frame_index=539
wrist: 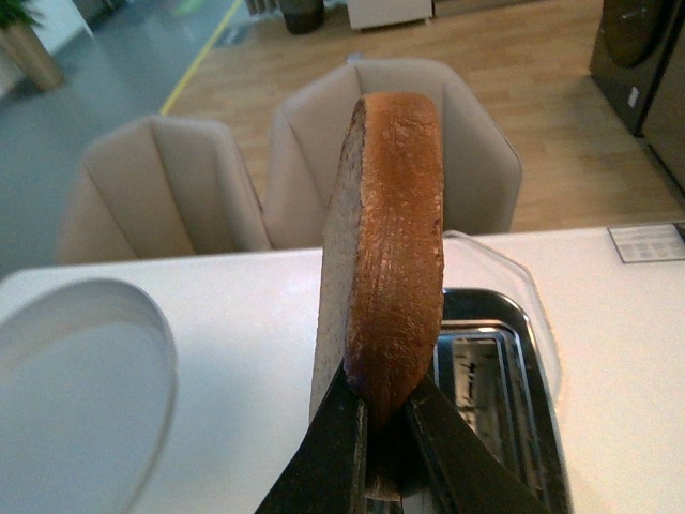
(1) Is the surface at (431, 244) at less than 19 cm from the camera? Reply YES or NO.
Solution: YES.
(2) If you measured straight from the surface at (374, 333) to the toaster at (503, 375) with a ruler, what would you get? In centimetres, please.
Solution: 31.0 cm.
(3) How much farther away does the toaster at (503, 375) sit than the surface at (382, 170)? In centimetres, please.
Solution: 26.0 cm.
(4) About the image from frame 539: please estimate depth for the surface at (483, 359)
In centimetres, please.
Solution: 39.0 cm.
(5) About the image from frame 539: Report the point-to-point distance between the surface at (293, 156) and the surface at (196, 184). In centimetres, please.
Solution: 20.9 cm.
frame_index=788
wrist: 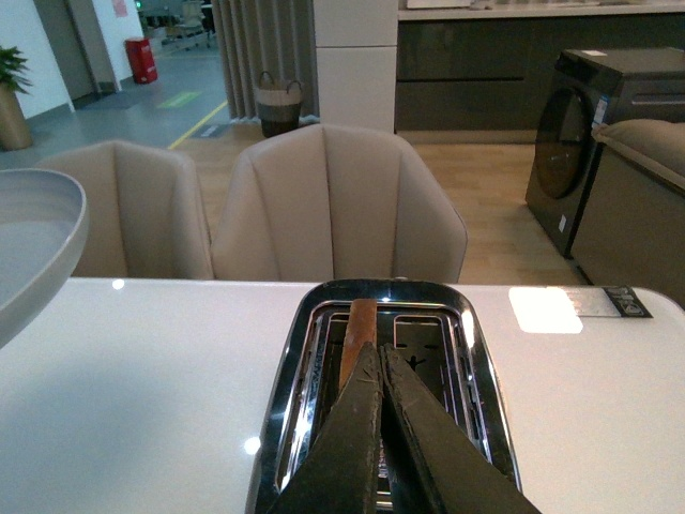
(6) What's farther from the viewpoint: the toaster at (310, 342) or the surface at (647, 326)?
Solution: The surface at (647, 326).
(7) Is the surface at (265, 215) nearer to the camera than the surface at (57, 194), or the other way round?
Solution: The surface at (57, 194).
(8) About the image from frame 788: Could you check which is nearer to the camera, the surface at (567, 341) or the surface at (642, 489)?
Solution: The surface at (642, 489).
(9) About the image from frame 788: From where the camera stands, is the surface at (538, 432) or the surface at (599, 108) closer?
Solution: The surface at (538, 432).
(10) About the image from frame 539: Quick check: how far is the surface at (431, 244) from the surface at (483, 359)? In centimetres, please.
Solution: 34.1 cm.
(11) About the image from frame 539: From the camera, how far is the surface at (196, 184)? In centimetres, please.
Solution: 84.0 cm.
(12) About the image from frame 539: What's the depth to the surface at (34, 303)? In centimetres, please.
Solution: 32.9 cm.
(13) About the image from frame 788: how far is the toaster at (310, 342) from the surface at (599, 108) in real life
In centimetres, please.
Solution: 198.9 cm.
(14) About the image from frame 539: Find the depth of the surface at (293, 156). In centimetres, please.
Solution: 78.9 cm.
